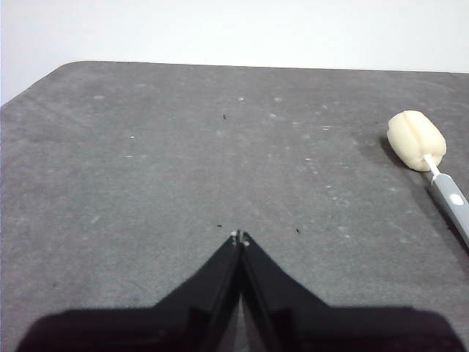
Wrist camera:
[request] How long is the sponge at (x=414, y=137) in reality? (in centimetres)
[reply] 7.9 cm.
[request] What's the 3D distance the brush handle at (x=445, y=188) to the sponge at (x=414, y=137)? (in centimetres)
[reply] 7.9 cm.
[request] the sponge at (x=414, y=137) or the brush handle at (x=445, y=188) nearer to camera
[reply] The brush handle.
